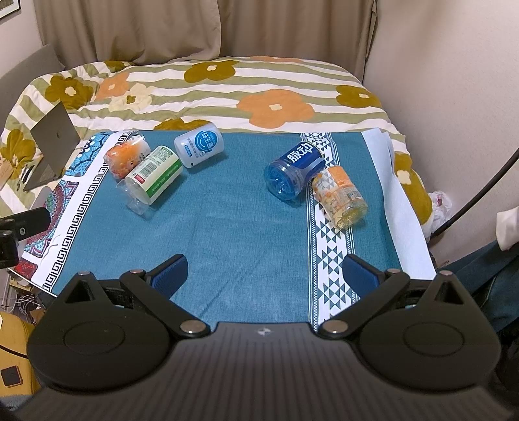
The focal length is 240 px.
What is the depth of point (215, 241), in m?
0.325
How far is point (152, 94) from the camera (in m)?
0.931
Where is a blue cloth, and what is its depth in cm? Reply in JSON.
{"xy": [242, 240], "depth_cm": 32.7}
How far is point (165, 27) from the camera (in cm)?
103.4
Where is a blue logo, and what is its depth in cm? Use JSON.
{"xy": [206, 141], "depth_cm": 37.7}
